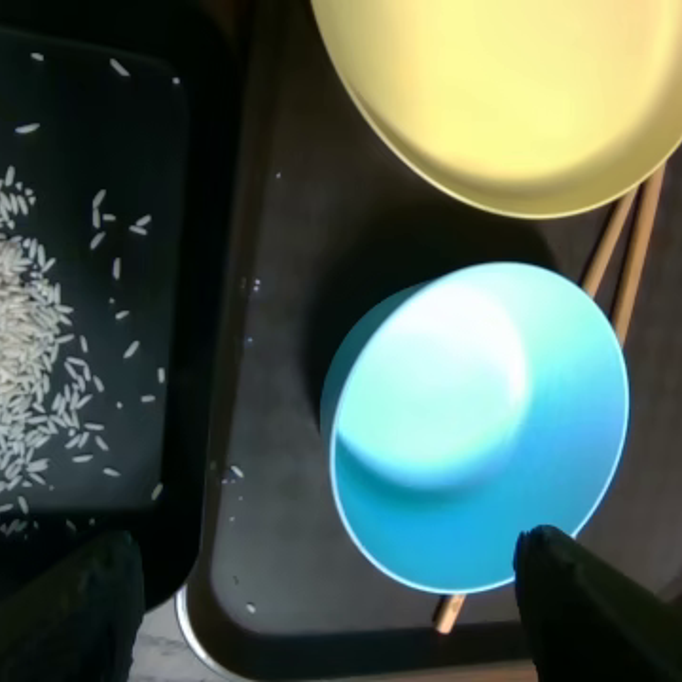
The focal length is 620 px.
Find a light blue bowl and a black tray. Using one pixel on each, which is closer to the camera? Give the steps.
Light blue bowl: at (474, 400), depth ~ 26.1 cm
Black tray: at (137, 135), depth ~ 20.3 cm
Compare the depths: 20.3 < 26.1
Closer: black tray
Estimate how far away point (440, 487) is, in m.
0.263
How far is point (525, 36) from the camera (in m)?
0.241
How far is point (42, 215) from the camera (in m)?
0.197
